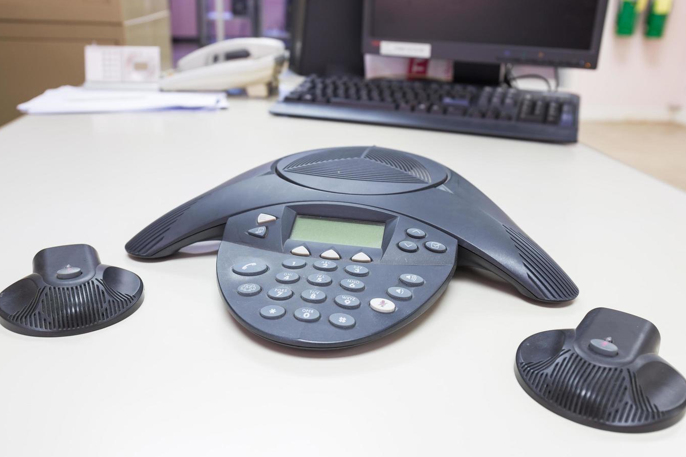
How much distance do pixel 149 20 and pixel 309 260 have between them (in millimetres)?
2015

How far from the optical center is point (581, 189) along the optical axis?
603 millimetres

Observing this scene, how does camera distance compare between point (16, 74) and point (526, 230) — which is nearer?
point (526, 230)

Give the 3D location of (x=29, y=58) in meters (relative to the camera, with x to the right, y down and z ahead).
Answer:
(-0.96, -0.52, 1.72)

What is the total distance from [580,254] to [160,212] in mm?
350

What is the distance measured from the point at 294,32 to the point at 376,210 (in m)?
0.99

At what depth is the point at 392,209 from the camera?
384 millimetres

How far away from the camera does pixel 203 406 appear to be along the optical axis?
0.26 m

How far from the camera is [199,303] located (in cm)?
35

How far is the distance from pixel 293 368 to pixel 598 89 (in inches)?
179

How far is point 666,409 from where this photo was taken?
0.25 m

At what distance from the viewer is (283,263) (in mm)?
345

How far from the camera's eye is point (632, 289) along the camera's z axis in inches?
15.2

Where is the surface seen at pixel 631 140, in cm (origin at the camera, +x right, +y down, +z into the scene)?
(191, -58, 371)

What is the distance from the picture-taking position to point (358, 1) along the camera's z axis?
1132mm

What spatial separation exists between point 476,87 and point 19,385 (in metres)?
0.85

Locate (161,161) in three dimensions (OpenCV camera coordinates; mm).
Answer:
(-206, -77, 638)

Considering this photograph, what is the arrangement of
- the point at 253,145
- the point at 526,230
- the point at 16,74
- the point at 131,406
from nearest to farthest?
the point at 131,406 < the point at 526,230 < the point at 253,145 < the point at 16,74

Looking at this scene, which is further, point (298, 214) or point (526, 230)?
point (526, 230)

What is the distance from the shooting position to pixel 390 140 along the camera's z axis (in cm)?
77

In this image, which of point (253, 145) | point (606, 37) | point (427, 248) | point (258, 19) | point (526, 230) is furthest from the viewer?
point (258, 19)

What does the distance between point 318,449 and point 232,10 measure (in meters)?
5.24

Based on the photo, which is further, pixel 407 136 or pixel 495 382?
pixel 407 136
